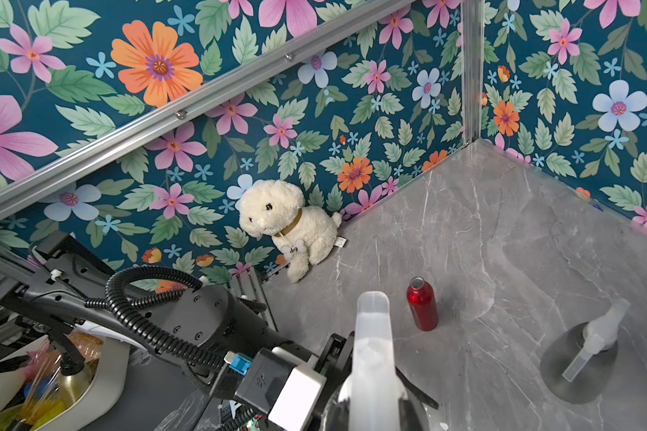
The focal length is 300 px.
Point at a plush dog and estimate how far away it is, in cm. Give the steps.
Pixel: (276, 215)
Edge pixels: (255, 182), (324, 257)
Span in pixels = sqrt((324 - 255)^2 + (257 - 182)^2) = 102 px
True span: about 22.3 cm
Depth = focal length * true span / span in pixels = 300 * 22.3 / 102 = 65.6 cm
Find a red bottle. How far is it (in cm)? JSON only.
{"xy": [420, 292], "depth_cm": 49.5}
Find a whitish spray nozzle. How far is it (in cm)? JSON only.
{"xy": [603, 328], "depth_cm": 33.0}
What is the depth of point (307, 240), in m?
0.696
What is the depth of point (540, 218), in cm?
65.2
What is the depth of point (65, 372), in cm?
56.8
